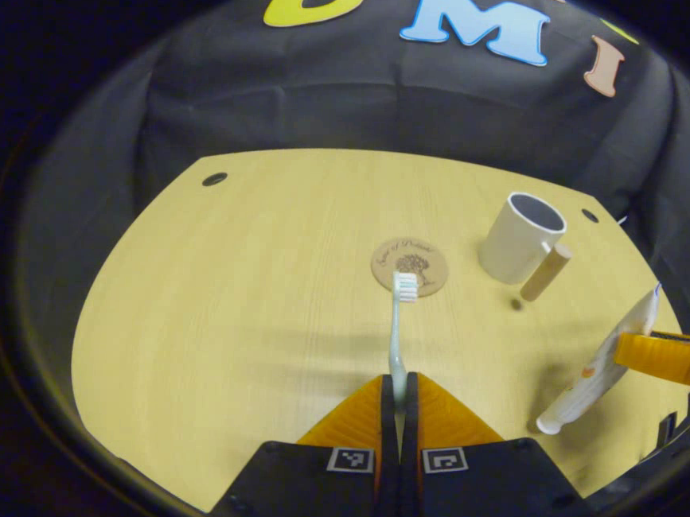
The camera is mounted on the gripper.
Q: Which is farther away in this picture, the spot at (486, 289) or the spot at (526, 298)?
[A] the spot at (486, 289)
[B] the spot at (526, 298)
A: [A]
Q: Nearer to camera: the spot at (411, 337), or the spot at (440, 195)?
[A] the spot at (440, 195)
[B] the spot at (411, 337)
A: [B]
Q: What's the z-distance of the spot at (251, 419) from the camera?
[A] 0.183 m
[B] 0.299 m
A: [A]
